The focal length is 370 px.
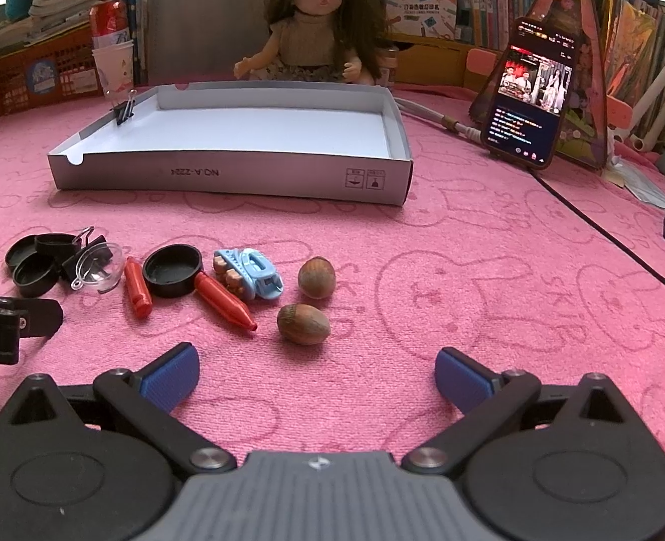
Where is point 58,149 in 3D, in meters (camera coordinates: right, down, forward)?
(-0.243, -0.107, 0.254)

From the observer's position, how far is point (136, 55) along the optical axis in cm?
52.5

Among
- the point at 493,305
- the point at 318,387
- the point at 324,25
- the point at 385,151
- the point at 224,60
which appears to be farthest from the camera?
the point at 224,60

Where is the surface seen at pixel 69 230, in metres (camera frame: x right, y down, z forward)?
(-0.192, -0.028, 0.224)

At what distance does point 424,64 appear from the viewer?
537mm

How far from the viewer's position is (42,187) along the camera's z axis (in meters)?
0.273

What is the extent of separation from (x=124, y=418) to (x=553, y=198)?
0.354 metres

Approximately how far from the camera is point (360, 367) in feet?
0.531

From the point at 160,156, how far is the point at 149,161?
0.011 m

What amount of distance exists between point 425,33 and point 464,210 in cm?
42.4

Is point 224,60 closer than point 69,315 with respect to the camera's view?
No

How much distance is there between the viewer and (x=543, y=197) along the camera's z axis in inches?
11.71

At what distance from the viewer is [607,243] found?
0.819ft

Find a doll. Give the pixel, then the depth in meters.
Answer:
(319, 30), 0.455 meters

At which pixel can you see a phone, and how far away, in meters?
(527, 96), 0.323 meters

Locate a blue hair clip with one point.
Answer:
[250, 279]

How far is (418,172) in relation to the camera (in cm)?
31.1

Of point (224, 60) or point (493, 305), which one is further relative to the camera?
point (224, 60)

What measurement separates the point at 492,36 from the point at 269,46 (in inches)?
14.85

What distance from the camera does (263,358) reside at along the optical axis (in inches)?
6.37
